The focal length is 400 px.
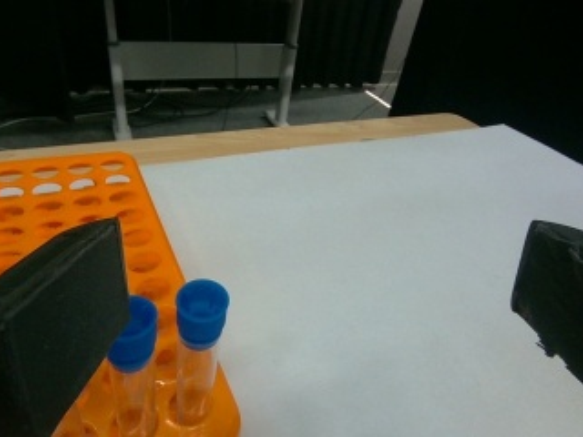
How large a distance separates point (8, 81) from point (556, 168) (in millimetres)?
1803

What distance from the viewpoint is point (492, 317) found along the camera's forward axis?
0.972 feet

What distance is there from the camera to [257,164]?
422 mm

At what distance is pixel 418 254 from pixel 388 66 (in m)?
2.664

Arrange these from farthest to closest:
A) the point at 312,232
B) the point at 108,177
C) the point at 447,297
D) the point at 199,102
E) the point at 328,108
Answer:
the point at 328,108 → the point at 199,102 → the point at 312,232 → the point at 447,297 → the point at 108,177

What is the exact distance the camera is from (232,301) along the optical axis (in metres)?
0.268

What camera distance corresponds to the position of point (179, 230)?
31.7cm

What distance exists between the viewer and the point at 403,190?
0.428 m

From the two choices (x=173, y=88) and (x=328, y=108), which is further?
(x=328, y=108)

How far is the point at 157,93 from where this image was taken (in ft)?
6.643

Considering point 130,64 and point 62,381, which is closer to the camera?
point 62,381

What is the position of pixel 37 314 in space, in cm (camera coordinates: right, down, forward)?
(-3.7, 1.4, 5.7)

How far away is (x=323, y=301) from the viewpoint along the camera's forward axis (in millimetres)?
282

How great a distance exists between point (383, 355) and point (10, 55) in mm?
1740

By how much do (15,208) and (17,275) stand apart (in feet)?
0.733

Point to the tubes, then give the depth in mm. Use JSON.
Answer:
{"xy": [201, 314], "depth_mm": 121}

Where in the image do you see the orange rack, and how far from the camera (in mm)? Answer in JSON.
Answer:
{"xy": [6, 219], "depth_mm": 238}

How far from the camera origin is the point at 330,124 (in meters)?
0.589

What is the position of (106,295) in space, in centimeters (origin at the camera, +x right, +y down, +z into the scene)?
(-3.6, 1.5, 7.5)
